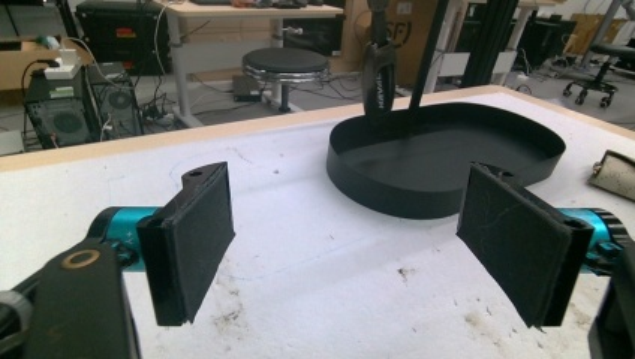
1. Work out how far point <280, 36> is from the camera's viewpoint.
Looks like 1.946 m.
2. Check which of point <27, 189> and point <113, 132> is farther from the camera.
Point <113, 132> is further.
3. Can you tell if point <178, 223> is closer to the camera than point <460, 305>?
Yep.
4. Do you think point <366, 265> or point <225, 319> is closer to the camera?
The closer one is point <225, 319>.
